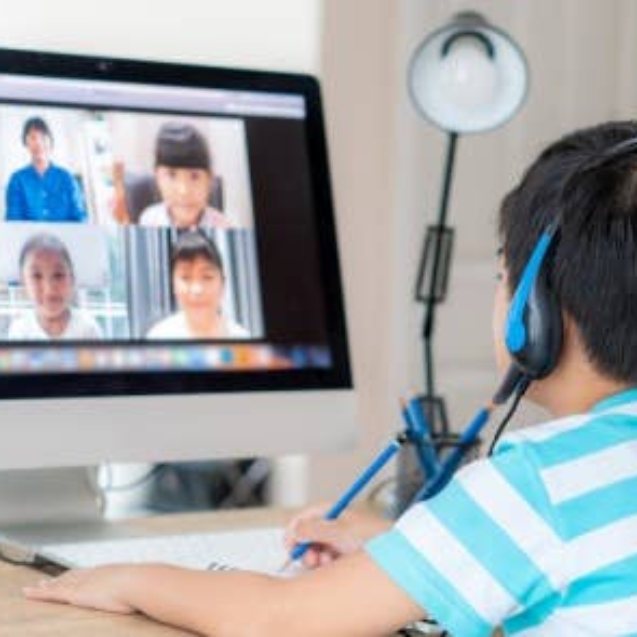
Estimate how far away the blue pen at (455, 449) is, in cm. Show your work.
Edges: (492, 405), (422, 501)
Physical size across the line of sight ≈ 11.6 cm
Size in pixels = sqrt((492 - 422)^2 + (501 - 405)^2) = 119 px
Focal length ≈ 1580 px
Depth = focal length * physical size / size in pixels = 1580 * 11.6 / 119 = 154.0 cm
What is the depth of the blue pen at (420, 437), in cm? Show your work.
Edges: (406, 400), (435, 473)
Physical size across the line of sight ≈ 8.0 cm
Size in pixels = sqrt((435 - 406)^2 + (473 - 400)^2) = 79 px
Depth = focal length * physical size / size in pixels = 1580 * 8.0 / 79 = 160.0 cm
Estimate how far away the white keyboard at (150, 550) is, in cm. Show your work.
Edges: (36, 551), (288, 550)
Physical size across the line of sight ≈ 23.0 cm
Size in pixels = sqrt((288 - 36)^2 + (551 - 550)^2) = 252 px
Depth = focal length * physical size / size in pixels = 1580 * 23.0 / 252 = 144.2 cm
